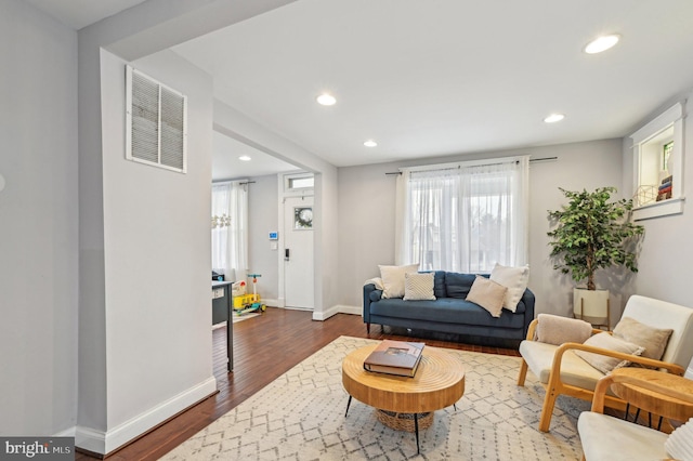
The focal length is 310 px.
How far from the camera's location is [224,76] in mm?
2492

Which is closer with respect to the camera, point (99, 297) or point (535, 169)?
point (99, 297)

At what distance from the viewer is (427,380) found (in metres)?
1.94

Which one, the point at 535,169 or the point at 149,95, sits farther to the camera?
the point at 535,169

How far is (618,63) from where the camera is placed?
2.29 m

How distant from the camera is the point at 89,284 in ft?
6.11

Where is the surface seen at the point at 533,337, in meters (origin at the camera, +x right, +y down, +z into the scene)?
(1.64, 0.94, 2.71)

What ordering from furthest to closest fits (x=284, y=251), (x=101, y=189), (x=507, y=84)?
(x=284, y=251) → (x=507, y=84) → (x=101, y=189)

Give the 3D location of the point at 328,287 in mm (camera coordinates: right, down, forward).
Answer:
(-294, 936, 5086)

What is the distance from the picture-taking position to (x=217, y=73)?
245cm

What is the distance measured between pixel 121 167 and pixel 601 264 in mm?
4901

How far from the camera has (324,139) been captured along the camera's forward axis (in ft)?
13.1

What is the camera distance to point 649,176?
354cm

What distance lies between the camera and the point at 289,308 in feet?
19.2

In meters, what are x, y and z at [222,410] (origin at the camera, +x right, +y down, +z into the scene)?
(-0.91, 1.33, 2.28)

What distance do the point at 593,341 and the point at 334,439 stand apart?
6.44 ft

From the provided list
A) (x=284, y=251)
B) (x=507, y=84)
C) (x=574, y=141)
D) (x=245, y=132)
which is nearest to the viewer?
(x=507, y=84)

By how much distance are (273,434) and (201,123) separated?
231 centimetres

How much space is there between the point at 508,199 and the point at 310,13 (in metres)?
3.72

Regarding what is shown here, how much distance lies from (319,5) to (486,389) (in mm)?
3051

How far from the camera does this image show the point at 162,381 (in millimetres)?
2125

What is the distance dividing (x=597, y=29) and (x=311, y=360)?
3.49 metres

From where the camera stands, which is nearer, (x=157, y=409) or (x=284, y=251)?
(x=157, y=409)
